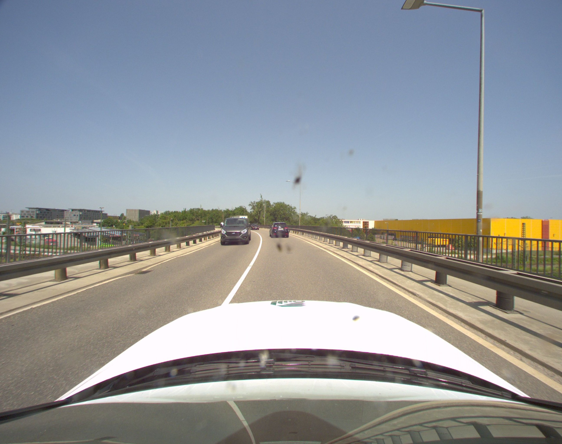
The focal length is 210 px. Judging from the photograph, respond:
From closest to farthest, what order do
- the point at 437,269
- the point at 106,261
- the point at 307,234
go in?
the point at 437,269, the point at 106,261, the point at 307,234

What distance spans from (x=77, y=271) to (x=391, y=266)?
31.4 ft

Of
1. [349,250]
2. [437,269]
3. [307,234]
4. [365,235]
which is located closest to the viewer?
[437,269]

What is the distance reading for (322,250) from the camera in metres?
11.3

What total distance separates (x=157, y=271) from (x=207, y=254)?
3.54 metres

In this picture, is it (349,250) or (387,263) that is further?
(349,250)

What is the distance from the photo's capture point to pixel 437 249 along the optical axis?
8.30 m

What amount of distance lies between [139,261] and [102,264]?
1422 mm

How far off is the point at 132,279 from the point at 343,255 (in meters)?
7.57

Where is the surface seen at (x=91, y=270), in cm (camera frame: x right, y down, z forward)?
(-609, 155, 662)

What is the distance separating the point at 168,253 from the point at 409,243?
11717mm

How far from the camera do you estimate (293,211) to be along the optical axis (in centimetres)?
6663

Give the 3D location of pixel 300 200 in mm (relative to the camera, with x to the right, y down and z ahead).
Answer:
(2739, -3441, 37018)

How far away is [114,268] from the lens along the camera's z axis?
23.0ft

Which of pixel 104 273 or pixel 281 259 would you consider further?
pixel 281 259

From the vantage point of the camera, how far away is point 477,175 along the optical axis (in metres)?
7.00

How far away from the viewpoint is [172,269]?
725cm

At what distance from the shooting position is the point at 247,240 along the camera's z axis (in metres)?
16.1

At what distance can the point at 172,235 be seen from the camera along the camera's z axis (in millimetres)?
17240

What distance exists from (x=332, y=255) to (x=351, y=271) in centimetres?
313

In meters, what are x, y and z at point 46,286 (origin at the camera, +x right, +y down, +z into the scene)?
(-5.60, 1.51, 4.93)

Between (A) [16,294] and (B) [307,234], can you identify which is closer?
(A) [16,294]

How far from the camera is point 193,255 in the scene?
10.4 metres
